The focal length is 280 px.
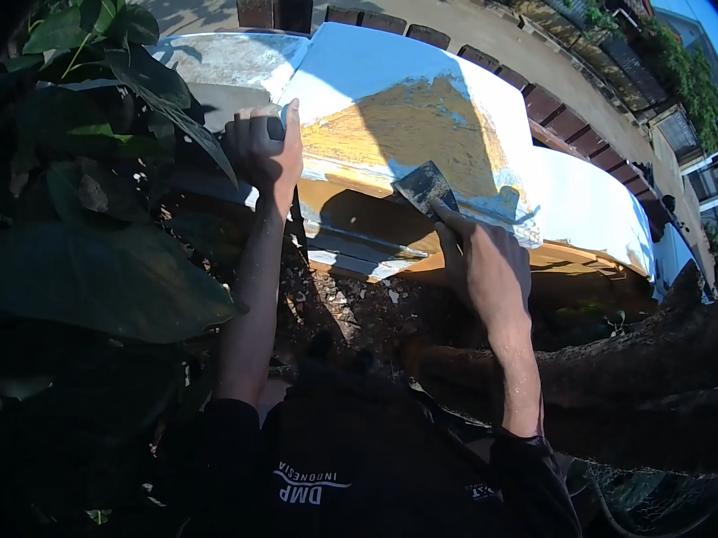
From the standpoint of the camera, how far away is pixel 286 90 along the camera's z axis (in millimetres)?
355

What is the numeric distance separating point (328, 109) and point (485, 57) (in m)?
0.51

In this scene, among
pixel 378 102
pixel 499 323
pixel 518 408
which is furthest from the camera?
pixel 378 102

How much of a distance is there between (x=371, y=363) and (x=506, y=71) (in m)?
1.40

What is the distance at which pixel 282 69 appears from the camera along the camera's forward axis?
0.36m

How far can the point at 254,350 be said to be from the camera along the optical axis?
31.0cm

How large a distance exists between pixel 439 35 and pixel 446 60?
31.8cm

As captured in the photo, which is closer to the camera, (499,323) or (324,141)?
(499,323)

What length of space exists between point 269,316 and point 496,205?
358mm

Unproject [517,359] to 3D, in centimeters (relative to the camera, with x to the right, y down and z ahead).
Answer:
(16.0, 9.4, 23.7)

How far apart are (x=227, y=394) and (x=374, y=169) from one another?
34.0cm

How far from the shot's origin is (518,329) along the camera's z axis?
0.756 feet

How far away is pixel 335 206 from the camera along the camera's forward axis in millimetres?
598

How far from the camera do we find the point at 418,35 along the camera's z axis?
47.7 cm

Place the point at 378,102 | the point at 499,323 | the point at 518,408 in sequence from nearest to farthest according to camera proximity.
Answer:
1. the point at 499,323
2. the point at 518,408
3. the point at 378,102

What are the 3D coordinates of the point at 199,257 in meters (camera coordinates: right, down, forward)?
(-0.189, -0.012, 0.287)

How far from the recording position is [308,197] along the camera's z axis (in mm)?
588

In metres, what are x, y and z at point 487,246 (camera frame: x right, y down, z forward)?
(0.122, -0.021, 0.243)

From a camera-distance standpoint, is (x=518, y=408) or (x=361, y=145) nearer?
(x=518, y=408)

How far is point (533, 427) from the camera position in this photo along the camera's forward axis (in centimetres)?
25.8

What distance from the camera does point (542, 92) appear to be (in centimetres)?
49.6

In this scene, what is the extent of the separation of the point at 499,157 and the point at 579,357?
305mm

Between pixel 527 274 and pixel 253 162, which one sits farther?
pixel 253 162
